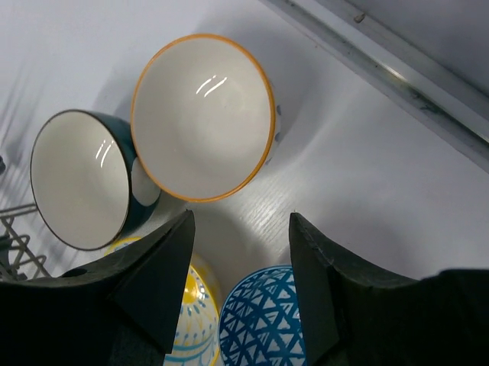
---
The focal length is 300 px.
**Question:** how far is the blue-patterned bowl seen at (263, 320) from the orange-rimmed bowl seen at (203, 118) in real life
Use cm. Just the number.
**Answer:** 16.9

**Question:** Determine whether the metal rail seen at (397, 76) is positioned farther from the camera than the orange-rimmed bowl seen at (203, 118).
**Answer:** No

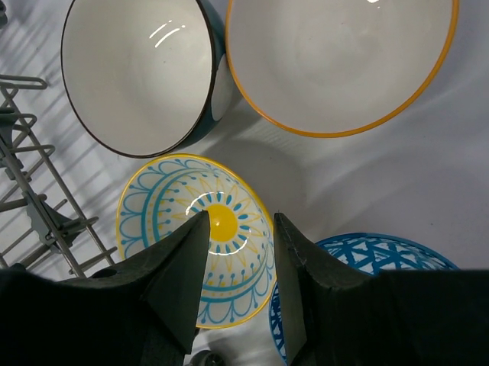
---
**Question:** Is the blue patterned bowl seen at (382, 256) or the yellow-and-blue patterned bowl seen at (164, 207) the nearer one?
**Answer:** blue patterned bowl

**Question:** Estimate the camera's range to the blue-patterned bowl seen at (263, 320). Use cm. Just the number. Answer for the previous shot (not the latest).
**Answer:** 23.5

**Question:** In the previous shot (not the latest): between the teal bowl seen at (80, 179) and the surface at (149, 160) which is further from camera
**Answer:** teal bowl seen at (80, 179)

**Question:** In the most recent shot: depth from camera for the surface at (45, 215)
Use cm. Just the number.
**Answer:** 20.3

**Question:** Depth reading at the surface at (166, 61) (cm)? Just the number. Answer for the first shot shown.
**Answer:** 21.2

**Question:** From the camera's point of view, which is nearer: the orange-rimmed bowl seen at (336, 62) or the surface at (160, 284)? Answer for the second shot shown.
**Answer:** surface at (160, 284)

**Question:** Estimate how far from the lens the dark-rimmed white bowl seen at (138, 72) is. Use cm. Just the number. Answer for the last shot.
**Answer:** 23.1

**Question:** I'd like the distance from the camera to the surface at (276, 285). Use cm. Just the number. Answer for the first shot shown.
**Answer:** 22.9

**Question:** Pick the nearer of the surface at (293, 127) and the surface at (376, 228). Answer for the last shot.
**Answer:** surface at (293, 127)

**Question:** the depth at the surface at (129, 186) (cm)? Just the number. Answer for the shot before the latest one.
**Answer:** 21.7

